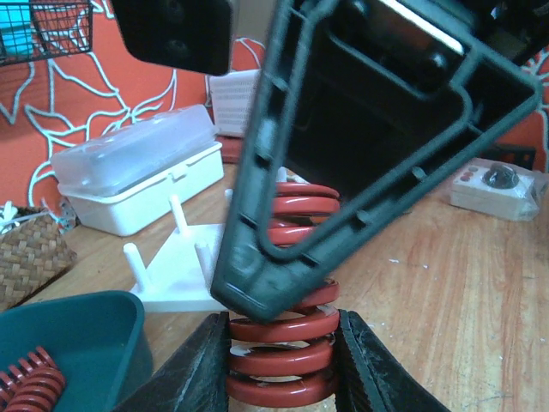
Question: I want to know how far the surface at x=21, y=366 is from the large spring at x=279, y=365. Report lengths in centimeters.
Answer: 33

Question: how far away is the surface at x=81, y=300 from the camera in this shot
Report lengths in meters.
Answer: 0.30

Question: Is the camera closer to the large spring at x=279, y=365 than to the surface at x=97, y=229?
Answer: Yes.

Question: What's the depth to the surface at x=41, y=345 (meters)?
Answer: 0.31

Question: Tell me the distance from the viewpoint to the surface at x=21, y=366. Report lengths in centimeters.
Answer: 29

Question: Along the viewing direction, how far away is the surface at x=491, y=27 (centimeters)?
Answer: 9

